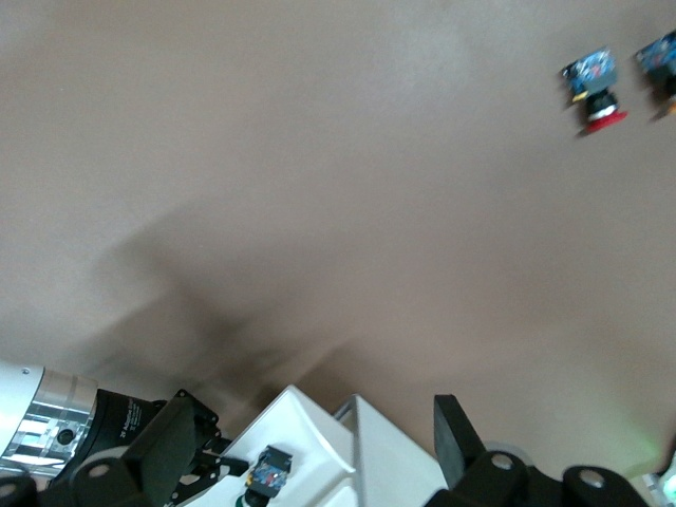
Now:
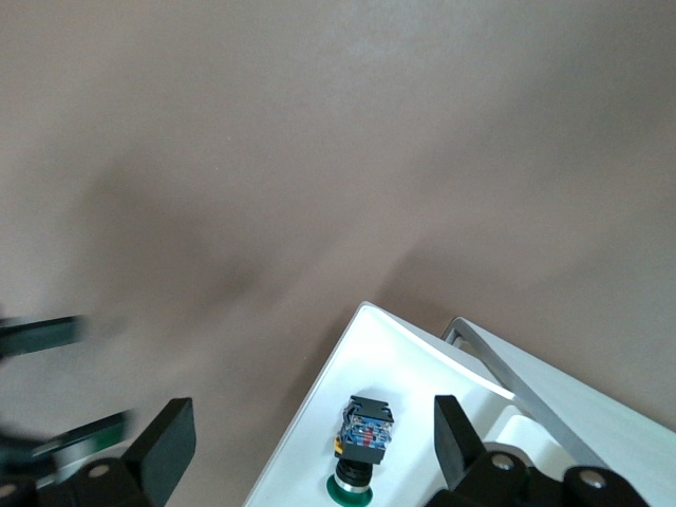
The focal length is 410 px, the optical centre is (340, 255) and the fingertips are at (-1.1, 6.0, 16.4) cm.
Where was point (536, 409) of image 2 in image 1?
[359, 482]
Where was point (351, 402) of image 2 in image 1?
[265, 451]
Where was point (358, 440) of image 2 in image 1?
[262, 480]
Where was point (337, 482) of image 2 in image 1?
[242, 503]
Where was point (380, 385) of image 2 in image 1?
[289, 443]
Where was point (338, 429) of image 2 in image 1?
[252, 467]
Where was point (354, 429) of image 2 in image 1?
[262, 471]
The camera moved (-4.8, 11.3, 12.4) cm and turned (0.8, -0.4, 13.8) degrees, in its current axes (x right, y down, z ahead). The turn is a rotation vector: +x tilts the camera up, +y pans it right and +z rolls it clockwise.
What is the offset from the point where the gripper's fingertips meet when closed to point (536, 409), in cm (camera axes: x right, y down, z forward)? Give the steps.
Same point in image 1: (359, 482)
Lens distortion: small
Corrected for the turn = (359, 482) rotated by (-0.8, 0.4, -13.8) degrees = (417, 478)
Disparity in x = 417 - 536 = -119 px
Pixels from centre = 417 - 340 = 77 px
Depth = (focal length * move right - pixels from centre * move ahead) / disparity = (410 * (-4.8) - 77 * 12.4) / (-119) = (-1968 - 954.8) / (-119) = -2922.8 / (-119) = 24.6 cm
Right of the camera = (x - centre x) * depth / focal length = (536 - 340) * 24.6 / 410 = 11.8 cm
Down from the camera = (y - centre y) * depth / focal length = (409 - 255) * 24.6 / 410 = 9.2 cm
Offset = (right, down, depth) - fingertips = (11.8, 9.2, 24.6) - (-1.1, 6.0, 16.4) = (12.9, 3.2, 8.2) cm
Between the fingers? no
